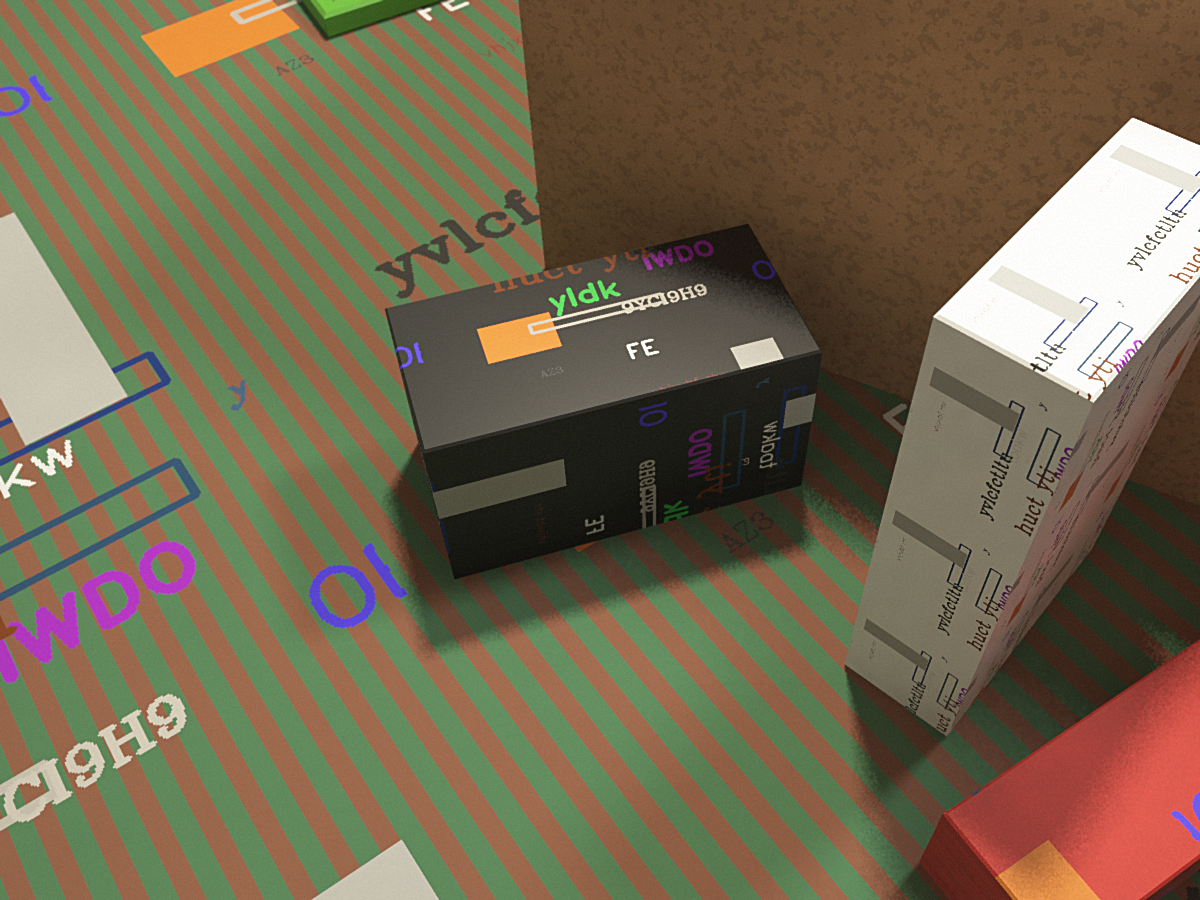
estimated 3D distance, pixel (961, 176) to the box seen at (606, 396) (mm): 129
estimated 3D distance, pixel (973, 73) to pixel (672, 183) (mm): 121
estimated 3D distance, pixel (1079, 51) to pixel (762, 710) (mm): 210
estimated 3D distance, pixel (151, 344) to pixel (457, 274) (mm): 126
